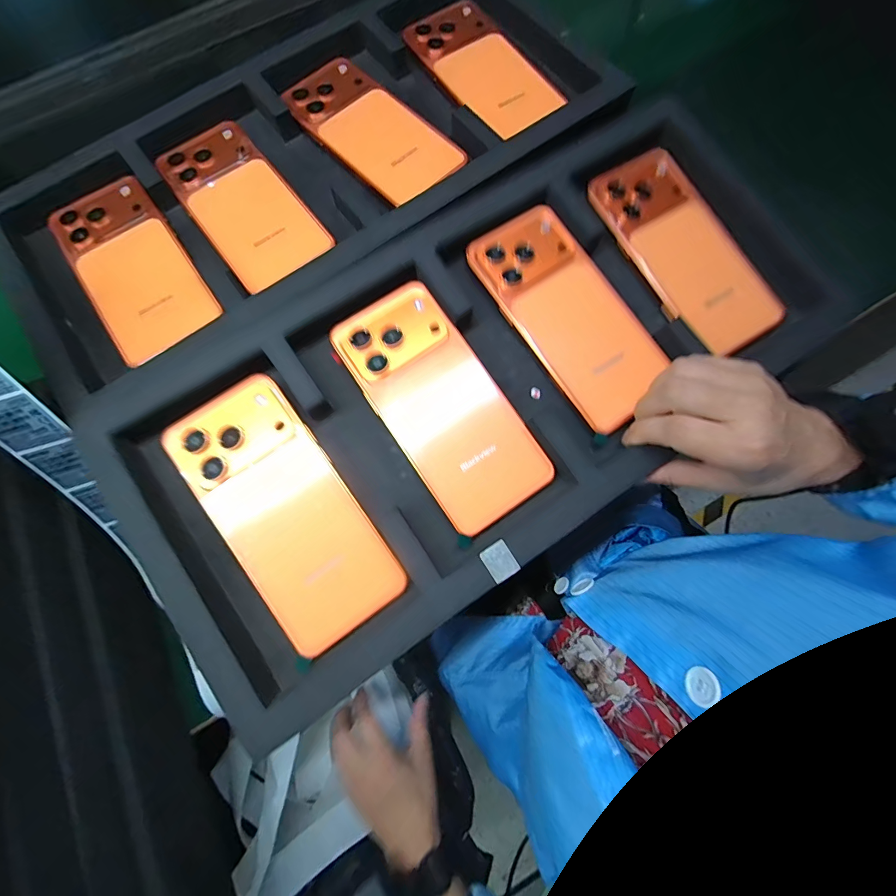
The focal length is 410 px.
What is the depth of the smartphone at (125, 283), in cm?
30.3
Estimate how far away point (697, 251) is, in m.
0.298
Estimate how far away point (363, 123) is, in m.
0.329
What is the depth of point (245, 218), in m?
0.316
